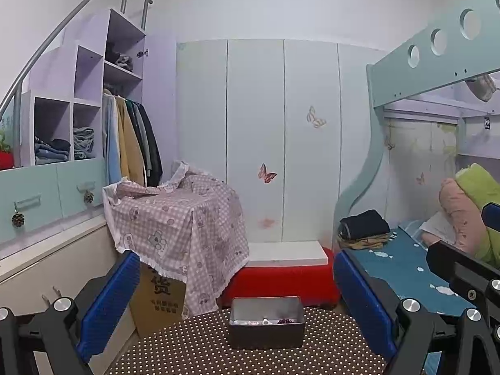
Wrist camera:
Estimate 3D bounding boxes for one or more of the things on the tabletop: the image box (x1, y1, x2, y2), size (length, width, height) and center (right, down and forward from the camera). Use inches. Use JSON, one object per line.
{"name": "dark metal box", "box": [229, 297, 305, 349], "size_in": [5.9, 3.8, 2.7], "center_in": [1.4, 10.9, 18.2]}

